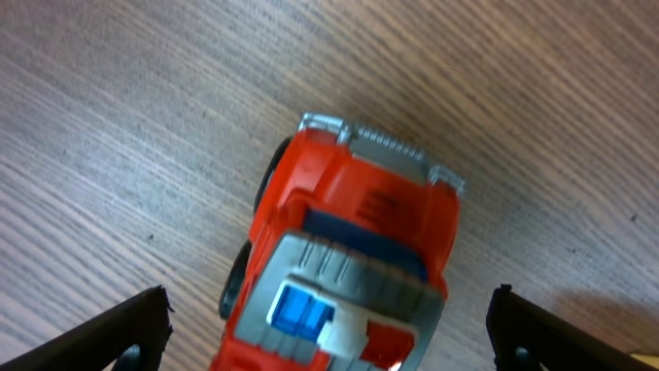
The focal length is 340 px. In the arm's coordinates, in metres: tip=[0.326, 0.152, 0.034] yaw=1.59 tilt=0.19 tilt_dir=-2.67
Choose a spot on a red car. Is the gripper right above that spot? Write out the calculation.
Red car: at (335, 294)
Where the gripper would land: (327, 304)
Error right in the image ≈ 0.003 m
Error up in the image ≈ 0.019 m
Image right, in the arm's axes = (cos(yaw), sin(yaw)) = (cos(1.59), sin(1.59)) = (-0.019, 1.000)
Image up, in the arm's axes = (-sin(yaw), cos(yaw)) = (-1.000, -0.019)
Move = error right × image right + error up × image up = 0.003 × (-0.019, 1.000) + 0.019 × (-1.000, -0.019) = (-0.019, 0.003) m
Target = tip + move = (0.326, 0.152) + (-0.019, 0.003) = (0.307, 0.155) m
Distance to move = √((-0.019)² + 0.003²) = 0.019 m
Lined up (within 0.02 m)? 0.019 < 0.02, so yes
